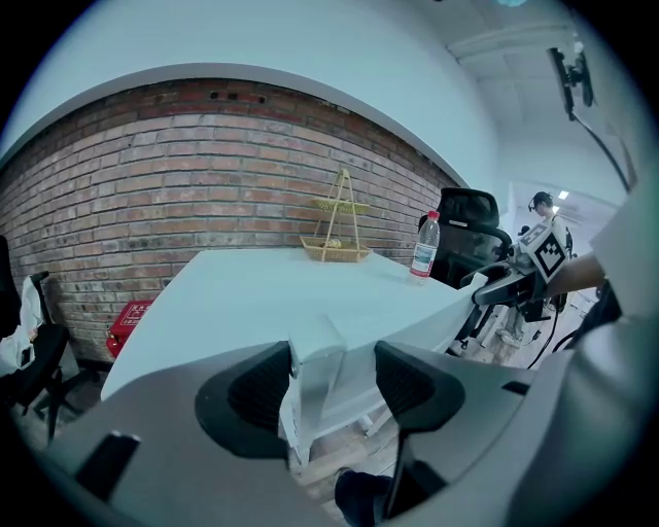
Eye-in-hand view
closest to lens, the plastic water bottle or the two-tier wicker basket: The plastic water bottle.
